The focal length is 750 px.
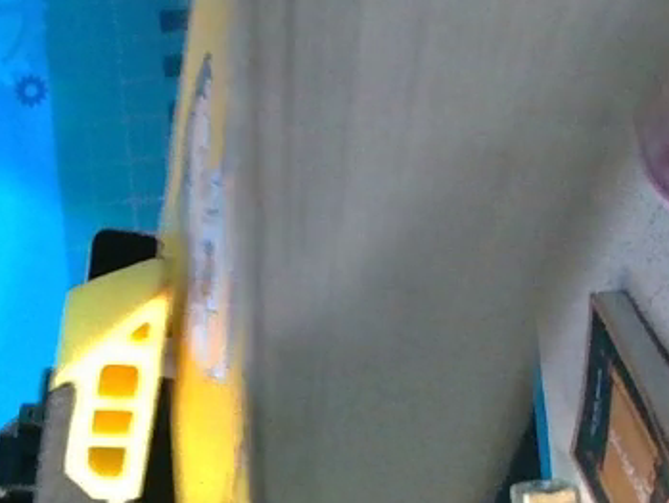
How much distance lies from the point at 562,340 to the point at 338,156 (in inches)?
21.55

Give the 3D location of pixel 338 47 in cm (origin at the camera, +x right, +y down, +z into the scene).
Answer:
(0.0, -1.3, 5.0)

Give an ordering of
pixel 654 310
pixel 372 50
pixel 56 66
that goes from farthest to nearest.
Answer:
pixel 56 66 → pixel 654 310 → pixel 372 50

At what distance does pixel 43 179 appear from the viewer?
689 mm

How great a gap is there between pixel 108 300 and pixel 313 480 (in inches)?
5.88

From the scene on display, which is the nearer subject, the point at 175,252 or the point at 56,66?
the point at 175,252

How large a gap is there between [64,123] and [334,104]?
27.43 inches

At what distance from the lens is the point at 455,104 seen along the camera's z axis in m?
0.05

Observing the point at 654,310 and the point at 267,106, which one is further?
the point at 654,310

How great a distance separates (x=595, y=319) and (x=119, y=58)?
1.594 feet

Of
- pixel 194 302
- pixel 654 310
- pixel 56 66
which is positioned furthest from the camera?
pixel 56 66

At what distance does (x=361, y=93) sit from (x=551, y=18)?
0.01m

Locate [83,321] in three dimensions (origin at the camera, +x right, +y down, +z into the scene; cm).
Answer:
(-6.4, 1.8, 19.1)

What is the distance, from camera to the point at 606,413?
17.66 inches

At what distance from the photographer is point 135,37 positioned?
27.48 inches

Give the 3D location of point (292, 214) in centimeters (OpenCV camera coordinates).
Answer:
(-0.3, -0.3, 5.1)

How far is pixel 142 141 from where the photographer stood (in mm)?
694

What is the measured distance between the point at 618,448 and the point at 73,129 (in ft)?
1.74

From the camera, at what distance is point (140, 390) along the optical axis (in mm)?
188

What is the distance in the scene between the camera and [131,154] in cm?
69.3

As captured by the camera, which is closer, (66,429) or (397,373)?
(397,373)

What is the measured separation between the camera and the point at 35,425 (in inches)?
8.96

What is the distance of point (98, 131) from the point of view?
2.273 ft
